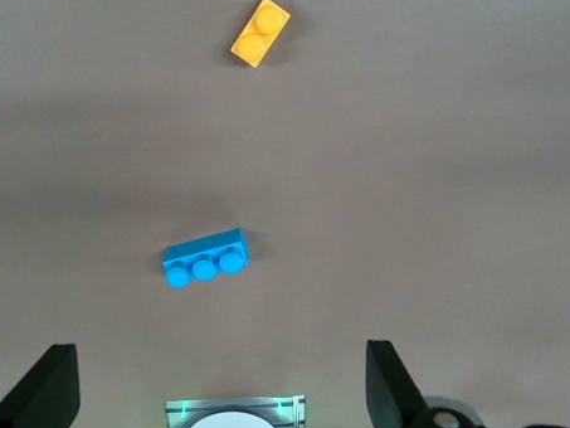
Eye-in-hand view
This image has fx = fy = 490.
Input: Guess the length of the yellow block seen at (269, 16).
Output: 60 millimeters
